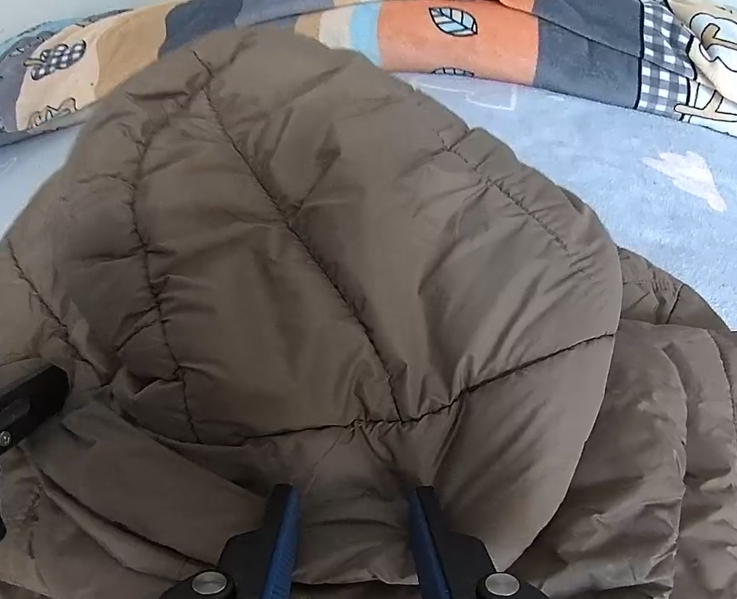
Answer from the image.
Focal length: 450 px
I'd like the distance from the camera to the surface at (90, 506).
~105 millimetres.
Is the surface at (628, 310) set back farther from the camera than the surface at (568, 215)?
Yes.
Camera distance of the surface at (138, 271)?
~124 millimetres.
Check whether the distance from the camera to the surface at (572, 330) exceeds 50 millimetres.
Yes.
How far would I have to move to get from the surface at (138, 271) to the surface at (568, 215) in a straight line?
~138 millimetres.
